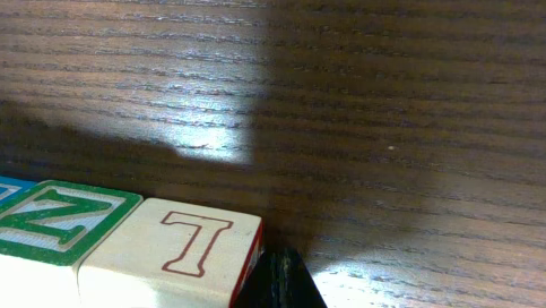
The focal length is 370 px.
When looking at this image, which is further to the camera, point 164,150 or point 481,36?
point 164,150

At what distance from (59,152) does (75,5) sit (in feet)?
0.124

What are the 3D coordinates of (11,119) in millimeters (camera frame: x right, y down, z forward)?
(-68, -9, 94)

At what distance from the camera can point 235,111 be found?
84 mm

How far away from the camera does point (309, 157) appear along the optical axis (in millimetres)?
84

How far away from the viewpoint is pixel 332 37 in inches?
2.91

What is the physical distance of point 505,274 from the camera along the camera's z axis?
86 mm

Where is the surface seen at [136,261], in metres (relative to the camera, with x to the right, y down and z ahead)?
(-0.027, 0.021, 0.074)

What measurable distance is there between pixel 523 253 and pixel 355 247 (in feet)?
0.124

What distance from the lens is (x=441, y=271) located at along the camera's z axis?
3.50 inches

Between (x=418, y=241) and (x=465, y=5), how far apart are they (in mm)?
52

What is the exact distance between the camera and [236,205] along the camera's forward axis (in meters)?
0.092

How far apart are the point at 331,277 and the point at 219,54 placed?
0.062 metres

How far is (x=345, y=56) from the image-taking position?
0.245 feet

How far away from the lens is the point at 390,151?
0.080 metres

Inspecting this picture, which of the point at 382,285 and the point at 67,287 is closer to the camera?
the point at 67,287

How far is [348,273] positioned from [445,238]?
0.98 inches

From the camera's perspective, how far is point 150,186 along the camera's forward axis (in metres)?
0.094

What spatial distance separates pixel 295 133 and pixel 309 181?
1.2 centimetres

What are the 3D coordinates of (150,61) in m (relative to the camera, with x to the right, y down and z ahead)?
(-0.027, -0.021, 0.082)
